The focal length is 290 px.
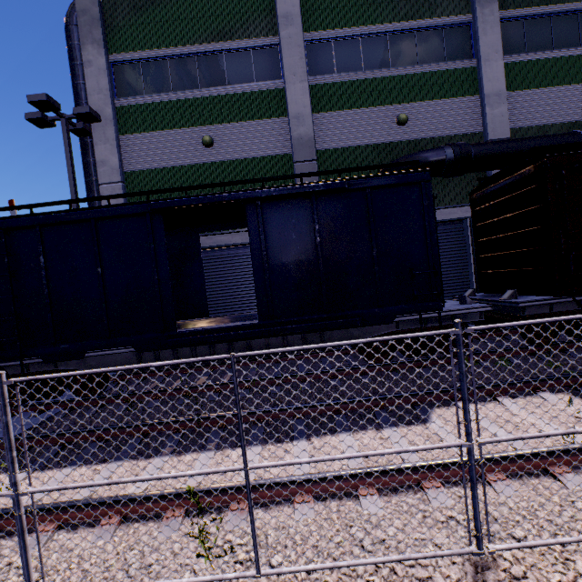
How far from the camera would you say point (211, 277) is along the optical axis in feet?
40.8

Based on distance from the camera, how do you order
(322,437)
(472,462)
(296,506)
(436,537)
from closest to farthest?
1. (472,462)
2. (436,537)
3. (296,506)
4. (322,437)

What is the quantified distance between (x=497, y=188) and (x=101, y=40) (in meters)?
15.8

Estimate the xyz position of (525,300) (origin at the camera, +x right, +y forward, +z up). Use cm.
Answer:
(581, 722, -24)

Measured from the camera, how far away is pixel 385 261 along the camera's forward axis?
711 cm

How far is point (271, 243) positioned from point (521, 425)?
580cm

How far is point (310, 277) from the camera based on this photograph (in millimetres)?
7109

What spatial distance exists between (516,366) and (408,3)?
14516 mm

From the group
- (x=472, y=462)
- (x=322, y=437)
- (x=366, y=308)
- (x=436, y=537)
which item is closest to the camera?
(x=472, y=462)

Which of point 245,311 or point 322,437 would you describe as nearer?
point 322,437

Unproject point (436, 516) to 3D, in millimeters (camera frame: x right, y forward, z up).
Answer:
(1522, 3053, -2371)

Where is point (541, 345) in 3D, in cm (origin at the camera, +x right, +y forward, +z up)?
(651, 757, -141)

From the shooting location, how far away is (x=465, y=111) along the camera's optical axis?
12102mm

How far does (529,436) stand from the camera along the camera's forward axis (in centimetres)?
263

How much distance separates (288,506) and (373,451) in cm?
153

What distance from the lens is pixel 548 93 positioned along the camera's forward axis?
12.1 m

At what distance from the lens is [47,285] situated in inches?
277

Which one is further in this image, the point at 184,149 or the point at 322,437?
the point at 184,149

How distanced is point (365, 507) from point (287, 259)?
200 inches

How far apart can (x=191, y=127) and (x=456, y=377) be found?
511 inches

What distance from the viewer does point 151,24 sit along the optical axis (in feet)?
39.1

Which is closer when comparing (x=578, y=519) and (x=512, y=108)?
(x=578, y=519)

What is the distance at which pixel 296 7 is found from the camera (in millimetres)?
11727
